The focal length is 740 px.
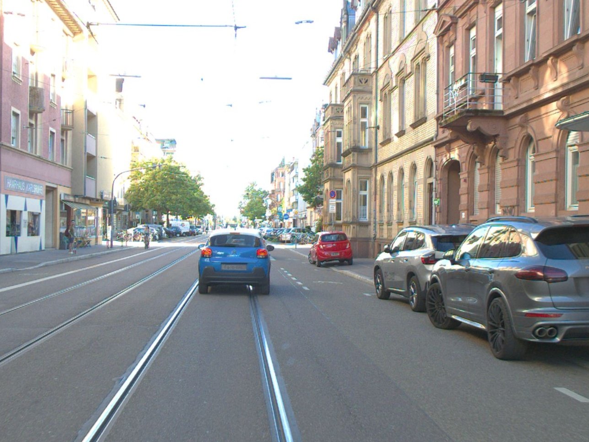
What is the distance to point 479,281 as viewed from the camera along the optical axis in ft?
33.0

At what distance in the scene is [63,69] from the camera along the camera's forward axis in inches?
1757

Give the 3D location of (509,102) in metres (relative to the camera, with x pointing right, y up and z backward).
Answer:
(5.58, 2.93, -19.66)

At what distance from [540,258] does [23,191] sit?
106ft

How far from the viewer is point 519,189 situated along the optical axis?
62.6ft

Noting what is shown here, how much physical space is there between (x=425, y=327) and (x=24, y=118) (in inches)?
1182

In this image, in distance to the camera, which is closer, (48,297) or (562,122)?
(562,122)

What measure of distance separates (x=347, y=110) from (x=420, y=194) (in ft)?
42.7

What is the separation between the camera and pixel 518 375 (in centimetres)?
815

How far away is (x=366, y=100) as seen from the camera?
128 feet

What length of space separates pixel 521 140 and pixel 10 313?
12708mm

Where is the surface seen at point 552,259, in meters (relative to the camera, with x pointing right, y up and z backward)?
(2.97, -0.42, -8.69)

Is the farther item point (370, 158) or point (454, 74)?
point (370, 158)

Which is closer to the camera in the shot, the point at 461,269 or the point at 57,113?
the point at 461,269

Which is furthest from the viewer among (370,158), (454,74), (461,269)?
(370,158)

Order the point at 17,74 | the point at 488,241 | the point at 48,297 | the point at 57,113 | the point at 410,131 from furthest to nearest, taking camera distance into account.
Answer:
the point at 57,113, the point at 17,74, the point at 410,131, the point at 48,297, the point at 488,241

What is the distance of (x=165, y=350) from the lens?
30.6 ft

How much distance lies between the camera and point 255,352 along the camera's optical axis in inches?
362

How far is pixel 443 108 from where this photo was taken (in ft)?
85.8

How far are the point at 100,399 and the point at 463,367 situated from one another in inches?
166

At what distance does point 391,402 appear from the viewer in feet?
21.9

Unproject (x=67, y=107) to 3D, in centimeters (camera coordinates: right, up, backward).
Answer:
(-1460, 697, -4704)

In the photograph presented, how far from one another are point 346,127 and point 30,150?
17.4m
